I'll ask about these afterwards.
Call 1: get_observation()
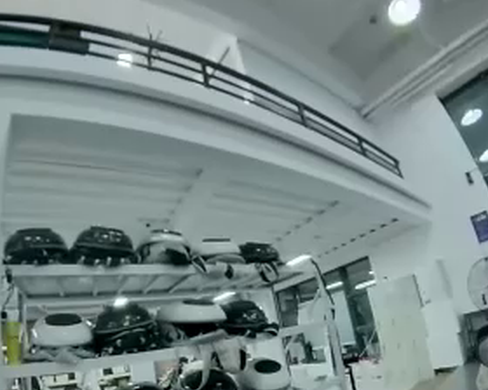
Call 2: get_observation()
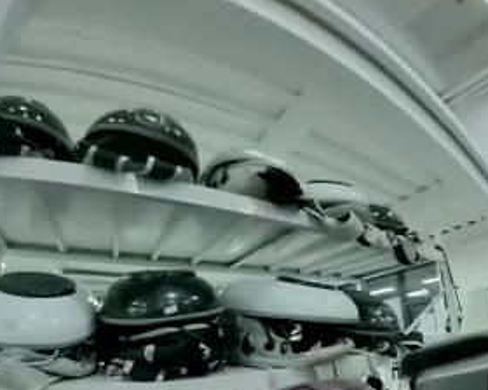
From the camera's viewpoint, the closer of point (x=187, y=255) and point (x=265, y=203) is point (x=265, y=203).
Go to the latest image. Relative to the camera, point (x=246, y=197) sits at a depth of 0.66 m.
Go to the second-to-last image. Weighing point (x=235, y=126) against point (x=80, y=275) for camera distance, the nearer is point (x=80, y=275).
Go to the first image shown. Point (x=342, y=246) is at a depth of 5.04 m.
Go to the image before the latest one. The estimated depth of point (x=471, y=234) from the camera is 3.36 m.
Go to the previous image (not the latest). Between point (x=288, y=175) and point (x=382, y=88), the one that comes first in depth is point (x=288, y=175).
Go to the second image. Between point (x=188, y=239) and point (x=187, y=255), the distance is 0.19 m.
